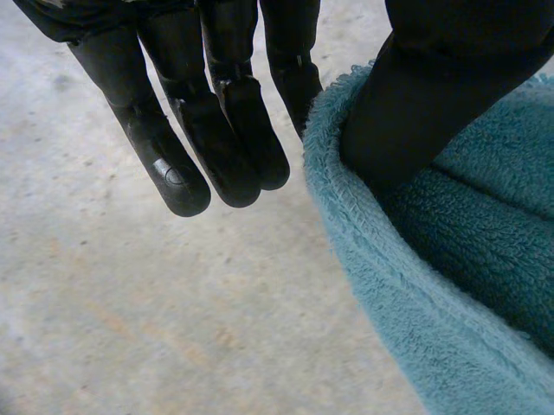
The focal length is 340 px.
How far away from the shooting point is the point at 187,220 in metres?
0.674

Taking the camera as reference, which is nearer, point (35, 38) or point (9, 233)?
point (9, 233)

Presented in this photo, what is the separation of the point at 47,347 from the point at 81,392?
0.105 m

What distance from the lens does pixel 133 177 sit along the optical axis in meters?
0.704

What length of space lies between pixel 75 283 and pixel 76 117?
370 millimetres

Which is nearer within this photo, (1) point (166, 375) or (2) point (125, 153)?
(1) point (166, 375)

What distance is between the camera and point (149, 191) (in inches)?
27.31

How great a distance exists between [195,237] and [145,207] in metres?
0.122

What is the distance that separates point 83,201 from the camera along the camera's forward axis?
2.271 feet

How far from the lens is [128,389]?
0.586 m

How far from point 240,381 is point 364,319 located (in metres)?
0.247

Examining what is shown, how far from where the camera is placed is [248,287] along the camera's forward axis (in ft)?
2.083

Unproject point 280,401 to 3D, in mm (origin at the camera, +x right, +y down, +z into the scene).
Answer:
(5, 328, 578)

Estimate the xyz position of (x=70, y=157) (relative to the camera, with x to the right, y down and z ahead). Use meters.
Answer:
(-0.444, -0.113, 0.723)

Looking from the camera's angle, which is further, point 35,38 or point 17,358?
point 35,38

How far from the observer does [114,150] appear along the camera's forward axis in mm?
724

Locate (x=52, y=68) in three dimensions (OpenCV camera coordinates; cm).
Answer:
(-53.2, -33.5, 79.4)

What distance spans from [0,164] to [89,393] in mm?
516

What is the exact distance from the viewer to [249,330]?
2.009 feet

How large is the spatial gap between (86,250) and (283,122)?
1.570 feet

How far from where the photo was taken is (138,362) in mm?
599
